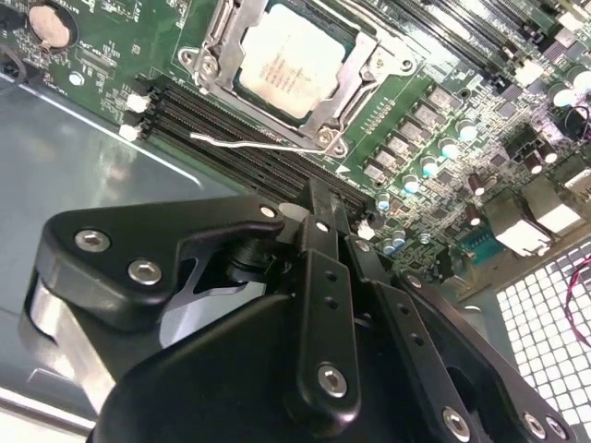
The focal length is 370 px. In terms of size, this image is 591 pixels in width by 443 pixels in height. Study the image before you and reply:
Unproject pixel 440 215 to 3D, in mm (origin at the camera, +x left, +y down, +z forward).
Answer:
(-91, -3, 227)

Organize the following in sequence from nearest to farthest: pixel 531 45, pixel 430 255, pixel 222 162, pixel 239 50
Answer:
1. pixel 531 45
2. pixel 239 50
3. pixel 222 162
4. pixel 430 255

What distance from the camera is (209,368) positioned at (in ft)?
0.21

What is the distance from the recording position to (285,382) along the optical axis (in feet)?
0.21

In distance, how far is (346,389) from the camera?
6.3cm

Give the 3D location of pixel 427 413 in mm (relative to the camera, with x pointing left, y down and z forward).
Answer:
(-24, 35, 65)

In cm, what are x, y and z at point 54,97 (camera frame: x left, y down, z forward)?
(14.0, -7.2, 21.2)

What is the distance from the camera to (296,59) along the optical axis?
0.564 ft

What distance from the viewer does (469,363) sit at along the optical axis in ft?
0.31

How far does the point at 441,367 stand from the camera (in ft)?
0.26

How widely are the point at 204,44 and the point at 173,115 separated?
0.05m

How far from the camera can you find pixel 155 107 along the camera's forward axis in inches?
7.89

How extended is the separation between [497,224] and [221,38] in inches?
6.81

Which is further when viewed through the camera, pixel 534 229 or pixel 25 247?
pixel 534 229

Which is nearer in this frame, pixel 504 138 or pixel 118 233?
pixel 118 233

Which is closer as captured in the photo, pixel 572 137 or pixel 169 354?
pixel 169 354

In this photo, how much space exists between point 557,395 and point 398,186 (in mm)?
125

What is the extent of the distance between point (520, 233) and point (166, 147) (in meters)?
0.21

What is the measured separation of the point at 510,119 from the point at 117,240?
18.8 centimetres

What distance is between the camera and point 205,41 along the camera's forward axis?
17.6 centimetres

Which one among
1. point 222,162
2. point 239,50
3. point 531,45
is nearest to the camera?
point 531,45

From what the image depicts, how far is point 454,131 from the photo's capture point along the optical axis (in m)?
0.19

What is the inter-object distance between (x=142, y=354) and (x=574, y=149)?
0.22 metres
